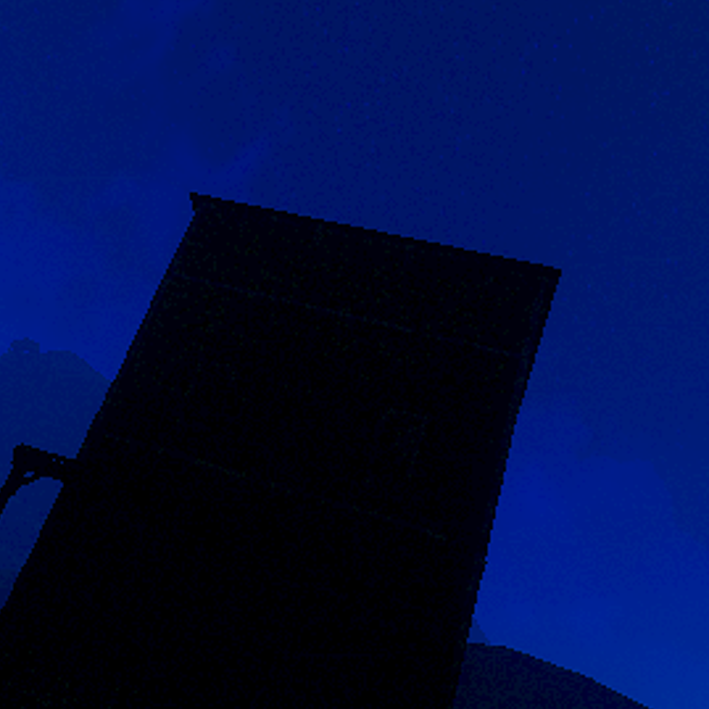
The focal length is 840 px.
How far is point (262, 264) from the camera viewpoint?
18.8 m

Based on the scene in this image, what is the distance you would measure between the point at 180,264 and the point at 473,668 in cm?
2892

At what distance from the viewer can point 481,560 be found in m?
15.6

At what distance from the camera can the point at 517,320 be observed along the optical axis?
17883mm

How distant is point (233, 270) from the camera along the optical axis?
737 inches

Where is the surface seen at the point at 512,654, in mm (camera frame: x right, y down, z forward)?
(7249, 13983, 41838)

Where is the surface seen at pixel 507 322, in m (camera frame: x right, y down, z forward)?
(3.09, -0.72, 17.85)

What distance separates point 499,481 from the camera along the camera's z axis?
16255 mm

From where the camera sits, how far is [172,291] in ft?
60.8

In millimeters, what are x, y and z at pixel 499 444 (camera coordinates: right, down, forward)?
(2697, 1644, 16619)

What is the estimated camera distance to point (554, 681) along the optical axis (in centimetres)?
4114

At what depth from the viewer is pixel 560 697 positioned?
40.9m

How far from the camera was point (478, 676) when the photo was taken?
40.7 meters
